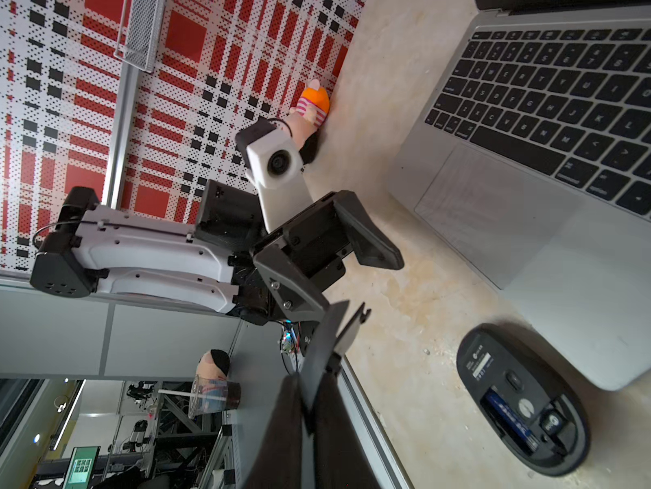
Q1. The mouse at (521, 397) less wide than 5.4 inches?
A1. yes

Q2. between the blue-wrapped battery at (506, 417) and the receiver at (550, 423) which is further from camera
A2. the blue-wrapped battery

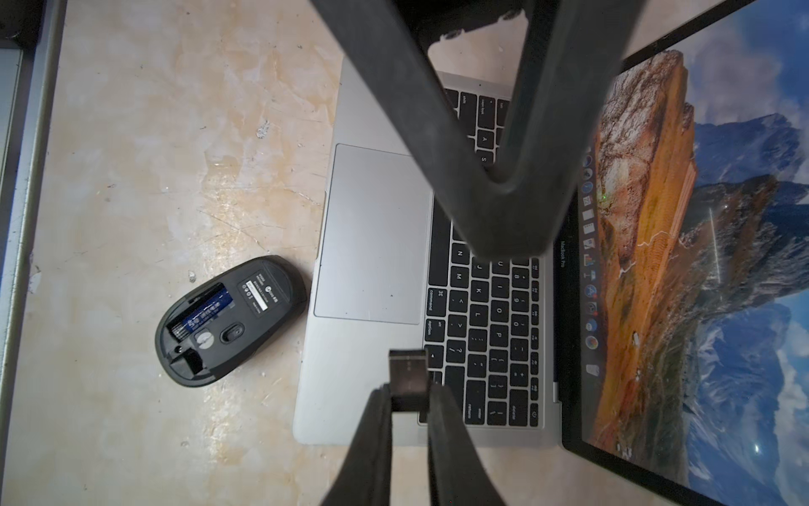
Q3. The wireless mouse receiver at (407, 365) less wide than 1 inch?
A3. yes

Q4. between the black mouse at (232, 319) and the silver-grey laptop at (371, 228) which is further from camera
A4. the silver-grey laptop

